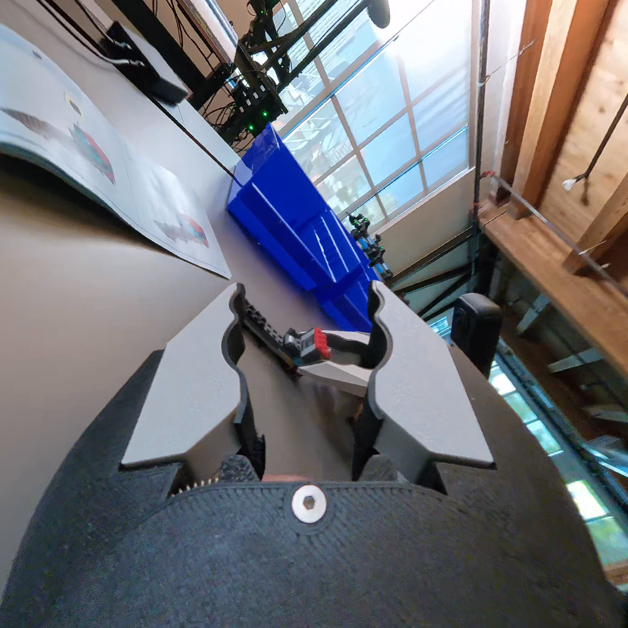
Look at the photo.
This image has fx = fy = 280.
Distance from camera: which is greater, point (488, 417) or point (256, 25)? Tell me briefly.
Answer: The more distant is point (256, 25).
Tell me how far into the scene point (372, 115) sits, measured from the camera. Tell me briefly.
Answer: 3.06 meters or so.
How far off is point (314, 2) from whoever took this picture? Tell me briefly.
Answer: Looks like 2.11 meters.
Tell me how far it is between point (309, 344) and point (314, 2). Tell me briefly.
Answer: About 2.98 meters apart.
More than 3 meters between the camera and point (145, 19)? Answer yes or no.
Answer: No.
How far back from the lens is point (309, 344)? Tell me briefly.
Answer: It's 0.27 meters away.
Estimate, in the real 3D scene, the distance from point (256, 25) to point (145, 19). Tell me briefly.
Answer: approx 0.63 meters
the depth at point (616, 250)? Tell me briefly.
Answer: Its depth is about 3.61 meters.
